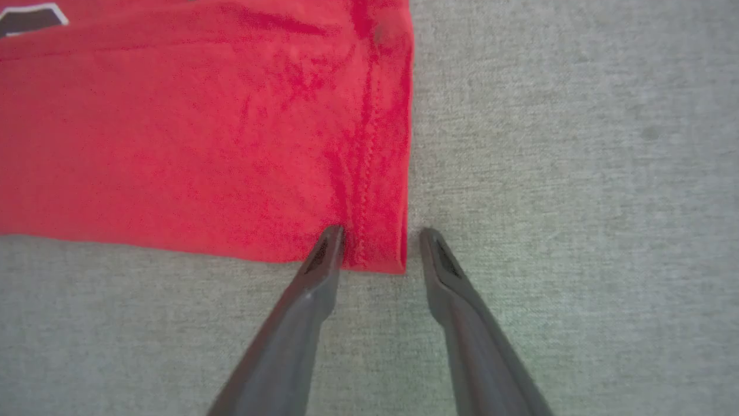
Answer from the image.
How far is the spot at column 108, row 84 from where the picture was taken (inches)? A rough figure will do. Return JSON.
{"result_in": 5}
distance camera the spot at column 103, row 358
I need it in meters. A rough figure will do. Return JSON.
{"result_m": 0.11}
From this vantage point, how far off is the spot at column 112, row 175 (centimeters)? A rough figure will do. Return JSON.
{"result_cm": 12}
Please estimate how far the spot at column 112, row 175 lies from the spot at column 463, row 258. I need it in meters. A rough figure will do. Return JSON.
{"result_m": 0.14}
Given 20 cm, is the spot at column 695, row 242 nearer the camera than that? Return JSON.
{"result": true}
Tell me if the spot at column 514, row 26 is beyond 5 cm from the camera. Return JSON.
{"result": true}
